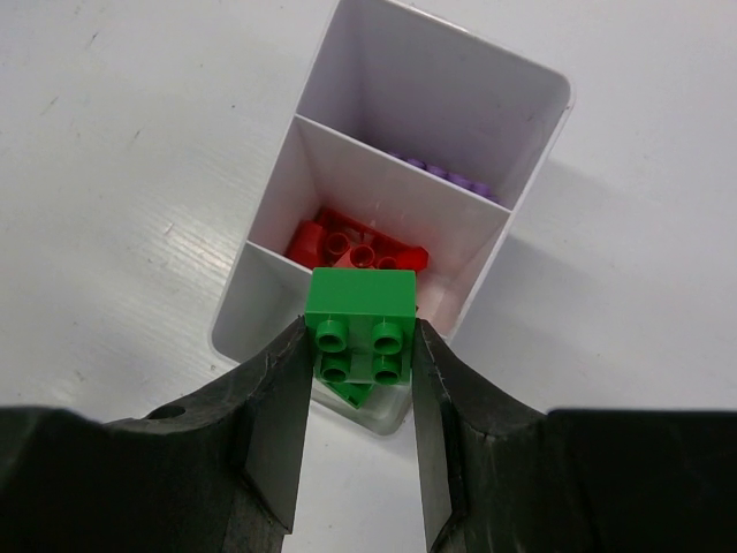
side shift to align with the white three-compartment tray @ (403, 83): 16 millimeters to the right
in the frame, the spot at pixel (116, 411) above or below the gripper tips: below
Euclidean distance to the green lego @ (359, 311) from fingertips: 23 millimeters
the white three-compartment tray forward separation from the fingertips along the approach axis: 115 millimeters
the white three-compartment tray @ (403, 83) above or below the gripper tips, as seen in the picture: above
